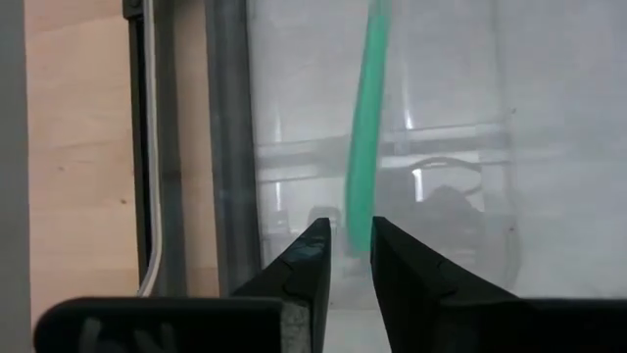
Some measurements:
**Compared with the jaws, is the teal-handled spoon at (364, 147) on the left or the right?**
right

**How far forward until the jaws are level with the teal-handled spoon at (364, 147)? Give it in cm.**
about 8.8 cm

